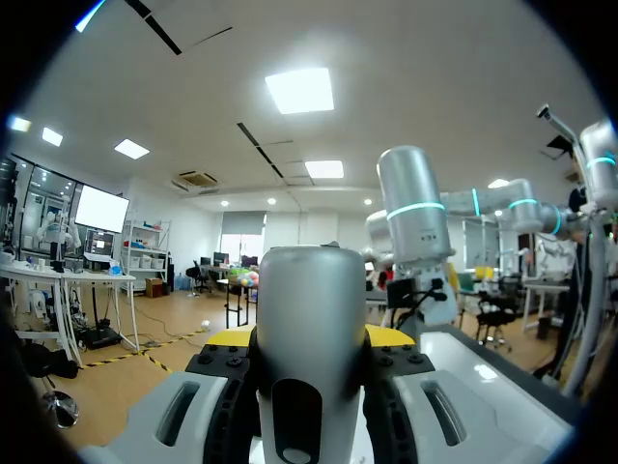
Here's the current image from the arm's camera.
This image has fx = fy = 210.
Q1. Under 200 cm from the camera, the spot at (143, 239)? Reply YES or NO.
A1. NO

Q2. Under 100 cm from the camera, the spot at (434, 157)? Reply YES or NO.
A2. NO

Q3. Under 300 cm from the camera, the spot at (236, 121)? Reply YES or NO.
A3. YES

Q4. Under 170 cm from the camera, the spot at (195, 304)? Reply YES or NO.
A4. NO

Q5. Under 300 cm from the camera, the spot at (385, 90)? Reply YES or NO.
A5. YES

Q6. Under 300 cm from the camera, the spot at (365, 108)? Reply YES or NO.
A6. YES

